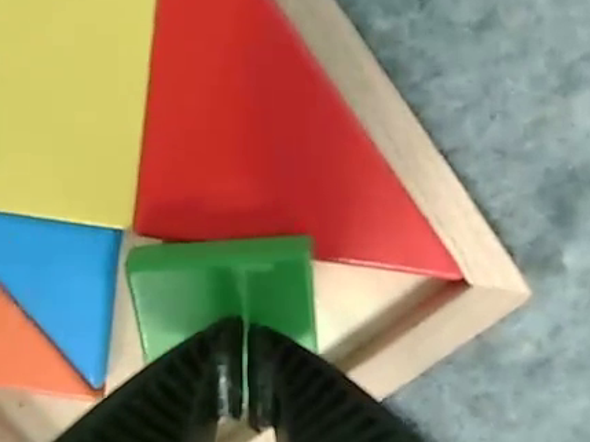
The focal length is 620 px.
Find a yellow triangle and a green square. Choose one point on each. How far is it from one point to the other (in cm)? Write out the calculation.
Yellow triangle: at (17, 114), depth ≈ 11.7 cm
Green square: at (184, 284), depth ≈ 12.1 cm
Difference in the image plane ≈ 4.5 cm
Depth difference = 12.1 - 11.7 = 0.4 cm
Distance = √(difference in the image plane² + depth difference²) = √(4.5² + 0.4²) = 4.5 cm
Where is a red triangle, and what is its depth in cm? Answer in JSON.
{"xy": [255, 152], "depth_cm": 12.1}
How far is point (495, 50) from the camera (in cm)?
12.9
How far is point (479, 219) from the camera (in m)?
0.127
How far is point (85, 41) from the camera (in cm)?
11.6
